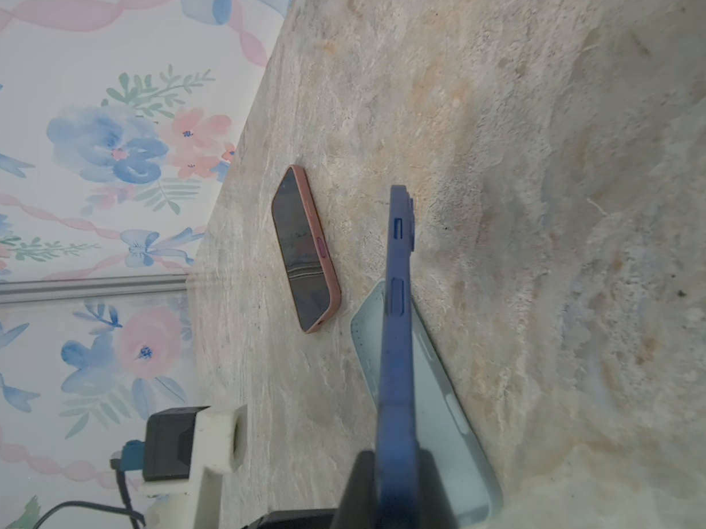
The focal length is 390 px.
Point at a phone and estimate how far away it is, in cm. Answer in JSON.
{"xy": [309, 269], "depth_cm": 36.4}
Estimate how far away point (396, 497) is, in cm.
7.0
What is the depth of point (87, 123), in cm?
49.6
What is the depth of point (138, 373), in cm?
79.3
